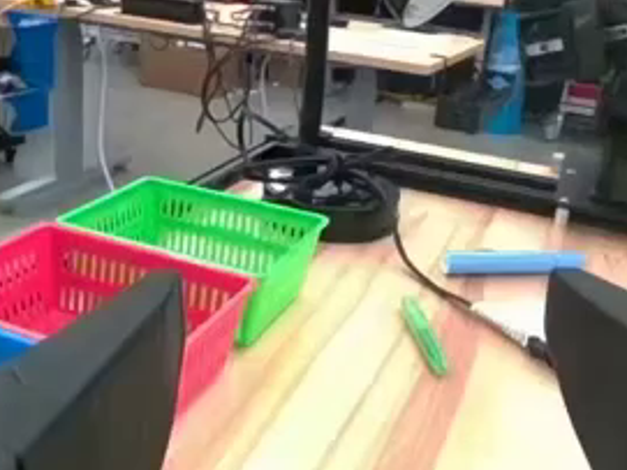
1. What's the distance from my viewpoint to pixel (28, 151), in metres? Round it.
3.37 metres
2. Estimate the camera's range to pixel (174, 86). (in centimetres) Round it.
461 centimetres
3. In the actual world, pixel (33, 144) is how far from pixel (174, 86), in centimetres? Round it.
133 centimetres
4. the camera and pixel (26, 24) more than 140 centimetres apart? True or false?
true
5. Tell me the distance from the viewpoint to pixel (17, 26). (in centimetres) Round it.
330 centimetres
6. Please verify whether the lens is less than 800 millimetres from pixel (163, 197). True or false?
true
